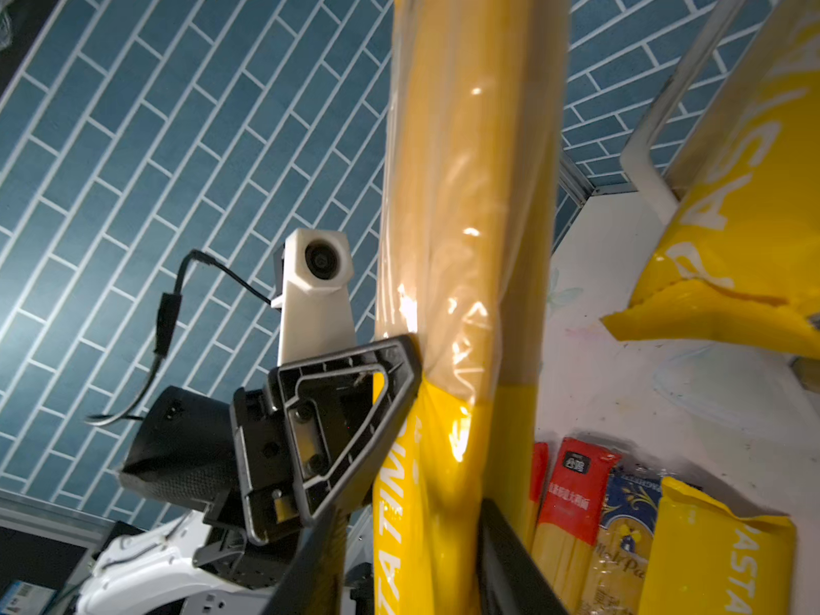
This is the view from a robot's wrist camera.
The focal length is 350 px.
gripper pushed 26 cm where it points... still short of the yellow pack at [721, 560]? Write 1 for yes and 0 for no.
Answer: 0
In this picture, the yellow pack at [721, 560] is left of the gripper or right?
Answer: Confirmed: right.
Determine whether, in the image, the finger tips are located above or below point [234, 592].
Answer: In the image, the finger tips are above point [234, 592].
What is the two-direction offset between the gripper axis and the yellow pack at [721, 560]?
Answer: The gripper should go 27.6 cm to the right and 21.8 cm down.
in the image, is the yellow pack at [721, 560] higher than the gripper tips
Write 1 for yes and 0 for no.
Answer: 0.
